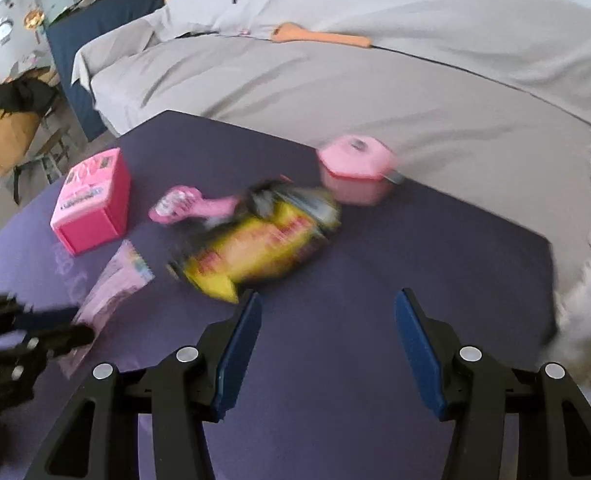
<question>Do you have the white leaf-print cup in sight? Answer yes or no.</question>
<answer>no</answer>
<question>Where in the image do you see the yellow snack bag, and how far from the camera (in mm)? Not visible? Then just say missing.</question>
<answer>(256, 251), 203 mm</answer>
<question>Give a pixel on the pink wrapper, and its distance along the optical axis in mm. Not visible? Then just say missing.</question>
<answer>(115, 286), 180 mm</answer>
<question>Determine whether the point at (478, 351) is positioned at a distance of less than 50 mm from the camera. Answer yes or no.</question>
<answer>no</answer>
